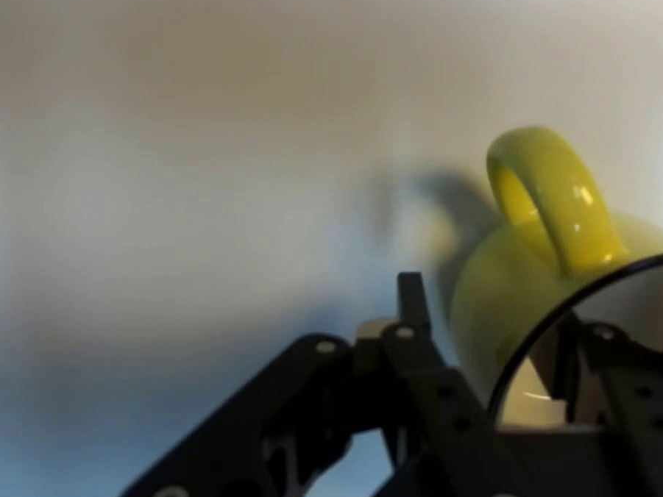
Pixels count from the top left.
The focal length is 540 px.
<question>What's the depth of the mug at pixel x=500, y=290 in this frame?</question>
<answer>I'd estimate 15.5 centimetres.</answer>
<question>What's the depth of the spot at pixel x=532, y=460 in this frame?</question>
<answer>I'd estimate 8.7 centimetres.</answer>
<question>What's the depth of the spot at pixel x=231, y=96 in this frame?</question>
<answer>I'd estimate 17.1 centimetres.</answer>
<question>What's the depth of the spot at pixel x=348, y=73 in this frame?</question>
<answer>I'd estimate 16.7 centimetres.</answer>
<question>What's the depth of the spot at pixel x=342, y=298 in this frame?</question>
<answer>I'd estimate 19.0 centimetres.</answer>
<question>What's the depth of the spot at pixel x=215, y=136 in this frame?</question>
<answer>I'd estimate 17.4 centimetres.</answer>
